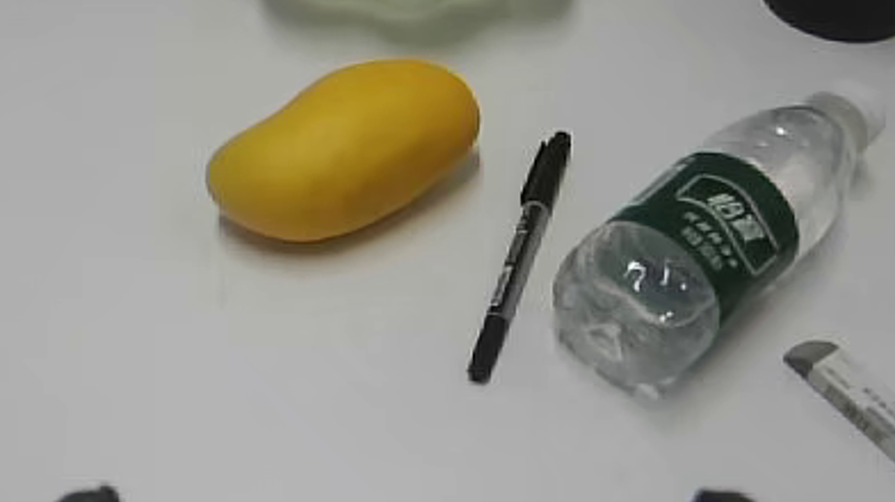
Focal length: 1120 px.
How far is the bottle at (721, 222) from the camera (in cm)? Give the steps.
True span ≈ 5.7 cm
Endpoints: (669, 169), (777, 279)
Apparent span = √((777 - 669)² + (279 - 169)²) = 154 px
Depth = focal length × true span / apparent span = 1120 × 5.7 / 154 = 41.5 cm
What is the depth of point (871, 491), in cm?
39.3
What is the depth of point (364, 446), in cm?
40.3
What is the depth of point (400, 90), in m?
0.455
